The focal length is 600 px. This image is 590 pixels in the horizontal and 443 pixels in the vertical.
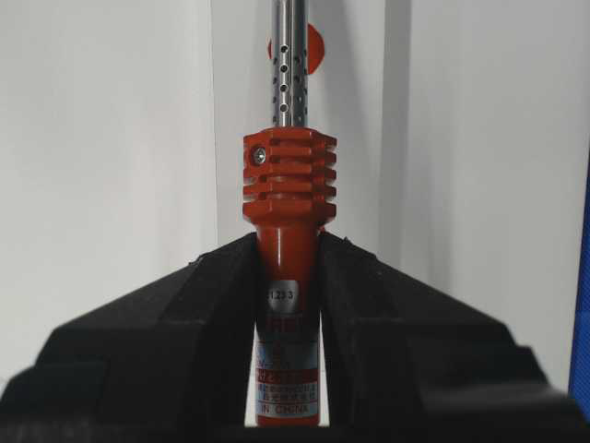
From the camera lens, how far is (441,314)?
8.6 cm

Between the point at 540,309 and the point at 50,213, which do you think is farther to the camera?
the point at 540,309

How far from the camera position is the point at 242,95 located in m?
0.20

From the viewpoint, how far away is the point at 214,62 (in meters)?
0.20

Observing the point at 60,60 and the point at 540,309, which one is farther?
the point at 540,309

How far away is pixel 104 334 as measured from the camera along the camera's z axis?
0.08 metres

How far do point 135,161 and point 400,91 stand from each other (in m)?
0.10

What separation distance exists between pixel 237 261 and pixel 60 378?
56 mm

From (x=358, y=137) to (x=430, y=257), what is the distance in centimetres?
5.5

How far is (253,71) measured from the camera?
0.20 m

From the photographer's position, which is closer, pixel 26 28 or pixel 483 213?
pixel 26 28

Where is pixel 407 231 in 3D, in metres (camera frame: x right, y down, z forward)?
(0.043, 0.000, 0.224)

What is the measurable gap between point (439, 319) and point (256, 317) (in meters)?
0.07

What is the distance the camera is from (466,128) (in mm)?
218

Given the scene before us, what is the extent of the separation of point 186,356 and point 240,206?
13.3 cm

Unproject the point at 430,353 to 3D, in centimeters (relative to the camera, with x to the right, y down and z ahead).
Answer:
(1.7, 1.5, 7.4)

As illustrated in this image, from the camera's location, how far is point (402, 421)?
0.07 m

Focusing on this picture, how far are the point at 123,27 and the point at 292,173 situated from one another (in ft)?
0.31

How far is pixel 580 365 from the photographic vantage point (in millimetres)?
245

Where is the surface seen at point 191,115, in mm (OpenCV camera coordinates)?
(-35, -40, 208)

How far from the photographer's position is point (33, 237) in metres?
0.21
